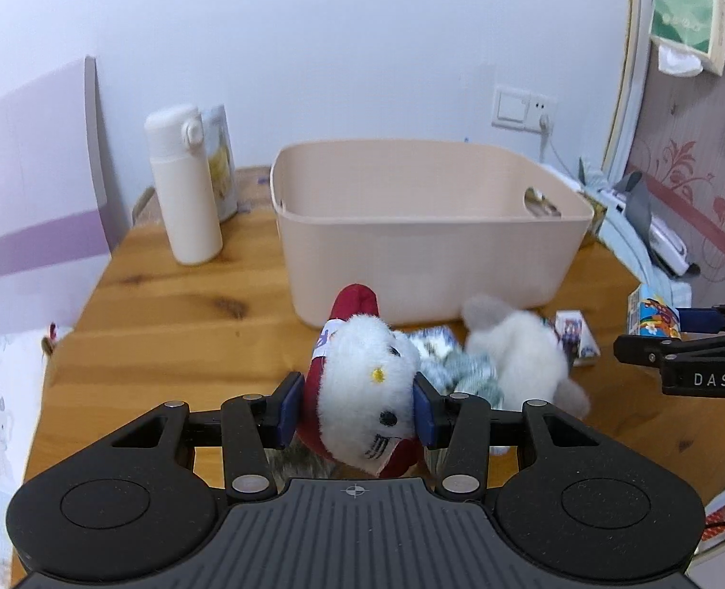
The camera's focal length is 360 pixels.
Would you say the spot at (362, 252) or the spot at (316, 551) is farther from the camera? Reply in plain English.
The spot at (362, 252) is more distant.
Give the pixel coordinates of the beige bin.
(425, 269)
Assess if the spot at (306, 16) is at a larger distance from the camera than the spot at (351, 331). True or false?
True.
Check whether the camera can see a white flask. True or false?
True.
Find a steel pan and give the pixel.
I can't find the steel pan in this picture.
